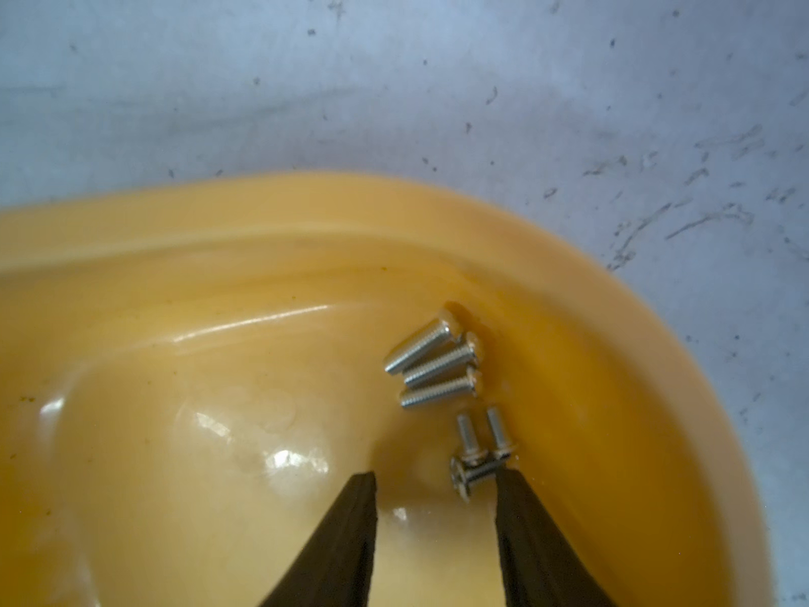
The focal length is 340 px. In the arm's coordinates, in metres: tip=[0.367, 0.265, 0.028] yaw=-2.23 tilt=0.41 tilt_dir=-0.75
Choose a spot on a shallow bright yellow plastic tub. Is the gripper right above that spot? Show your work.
Shallow bright yellow plastic tub: at (177, 327)
Spot straight below the gripper: (433, 476)
Offset right in the image: about -0.071 m
Offset up in the image: about 0.042 m
Image right, in the arm's axes = (cos(yaw), sin(yaw)) = (cos(-2.23), sin(-2.23)) = (-0.612, -0.790)
Image up, in the arm's axes = (-sin(yaw), cos(yaw)) = (0.790, -0.612)
Move = offset right * image right + offset up * image up = -0.071 * (-0.612, -0.790) + 0.042 * (0.790, -0.612) = (0.077, 0.030) m
Goal = tip + move = (0.367, 0.265) + (0.077, 0.030) = (0.444, 0.295) m
Length of the move = sqrt(0.077^2 + 0.030^2) = 0.083 m
Lined up (within 0.02 m)? 0.083 >= 0.02, so no
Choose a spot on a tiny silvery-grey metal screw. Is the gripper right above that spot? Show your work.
Tiny silvery-grey metal screw: at (444, 330)
Spot straight below the gripper: (433, 476)
Offset right in the image: about 0.003 m
Offset up in the image: about 0.042 m
Image right, in the arm's axes = (cos(yaw), sin(yaw)) = (cos(-2.23), sin(-2.23)) = (-0.612, -0.790)
Image up, in the arm's axes = (-sin(yaw), cos(yaw)) = (0.790, -0.612)
Move = offset right * image right + offset up * image up = 0.003 * (-0.612, -0.790) + 0.042 * (0.790, -0.612) = (0.031, -0.028) m
Goal = tip + move = (0.367, 0.265) + (0.031, -0.028) = (0.398, 0.237) m
Length of the move = sqrt(0.031^2 + (-0.028)^2) = 0.042 m
Lined up (within 0.02 m)? 0.042 >= 0.02, so no
